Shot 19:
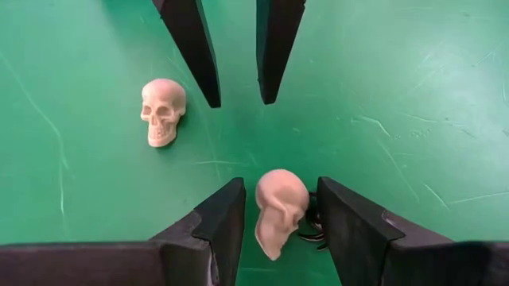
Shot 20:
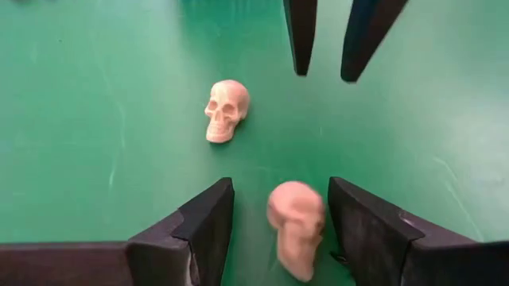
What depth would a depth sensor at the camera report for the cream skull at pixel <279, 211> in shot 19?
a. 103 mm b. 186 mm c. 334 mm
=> a.
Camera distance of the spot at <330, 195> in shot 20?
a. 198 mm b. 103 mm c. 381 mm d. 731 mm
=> b.
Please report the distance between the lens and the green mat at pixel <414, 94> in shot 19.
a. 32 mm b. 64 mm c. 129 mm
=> c.
